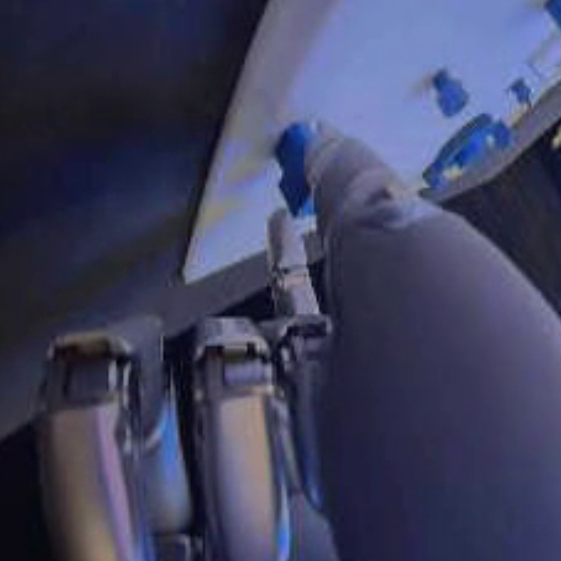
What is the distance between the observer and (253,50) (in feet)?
0.31

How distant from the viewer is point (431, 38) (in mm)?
99

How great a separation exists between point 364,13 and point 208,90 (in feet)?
0.17

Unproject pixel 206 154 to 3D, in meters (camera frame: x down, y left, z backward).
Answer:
(-0.039, 0.030, -0.128)

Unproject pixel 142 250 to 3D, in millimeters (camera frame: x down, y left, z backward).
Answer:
(-11, 66, -155)

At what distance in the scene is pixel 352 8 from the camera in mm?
76

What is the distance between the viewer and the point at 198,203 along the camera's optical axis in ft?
0.50

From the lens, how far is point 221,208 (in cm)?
15.5

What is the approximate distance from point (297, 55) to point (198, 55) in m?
0.03

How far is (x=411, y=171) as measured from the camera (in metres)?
0.26

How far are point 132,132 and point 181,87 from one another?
19mm

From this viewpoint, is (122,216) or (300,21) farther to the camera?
(122,216)

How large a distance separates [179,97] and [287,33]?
37mm

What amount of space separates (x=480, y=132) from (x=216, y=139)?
22.6cm

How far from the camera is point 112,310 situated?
0.18m

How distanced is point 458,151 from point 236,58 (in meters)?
0.22

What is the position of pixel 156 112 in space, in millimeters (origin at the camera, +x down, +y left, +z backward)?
(-41, 40, -100)

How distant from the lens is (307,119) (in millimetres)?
114

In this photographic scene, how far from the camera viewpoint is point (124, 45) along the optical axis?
0.08 metres
